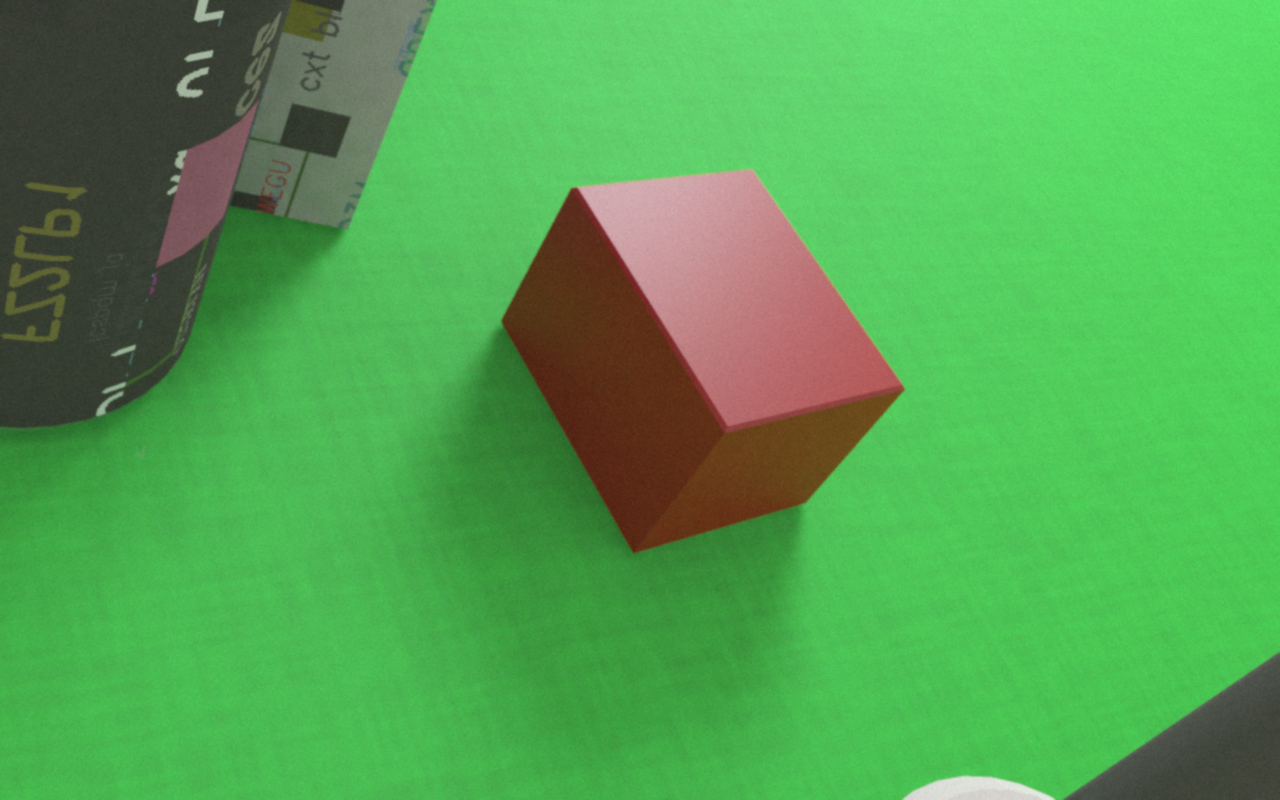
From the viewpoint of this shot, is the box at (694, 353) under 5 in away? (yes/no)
no
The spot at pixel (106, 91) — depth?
around 7.9 in
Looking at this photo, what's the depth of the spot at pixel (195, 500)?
around 10.4 in
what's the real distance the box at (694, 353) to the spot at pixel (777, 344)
around 0.8 in
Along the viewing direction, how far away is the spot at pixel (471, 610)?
around 10.8 in
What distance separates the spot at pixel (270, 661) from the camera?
around 9.9 in
